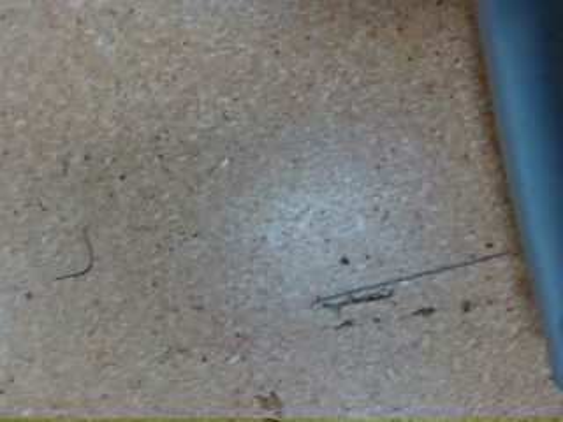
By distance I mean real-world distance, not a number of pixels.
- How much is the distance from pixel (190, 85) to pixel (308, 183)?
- 1.8 inches
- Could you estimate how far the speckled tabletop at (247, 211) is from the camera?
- 6.6 inches
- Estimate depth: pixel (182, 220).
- 6.7 inches
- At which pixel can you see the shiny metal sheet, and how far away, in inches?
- I can't answer that: there isn't a shiny metal sheet in the photo.
